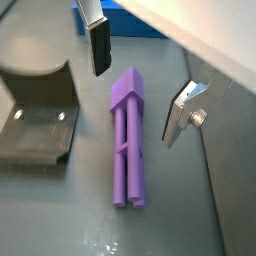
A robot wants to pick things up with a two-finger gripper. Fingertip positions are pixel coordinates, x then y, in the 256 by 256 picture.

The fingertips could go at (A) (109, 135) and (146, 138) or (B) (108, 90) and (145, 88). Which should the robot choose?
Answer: A

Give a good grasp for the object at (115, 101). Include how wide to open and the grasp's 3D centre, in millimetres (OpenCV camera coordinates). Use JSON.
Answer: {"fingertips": [[108, 138], [148, 138]], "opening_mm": 60, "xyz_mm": [5, 12, 235]}

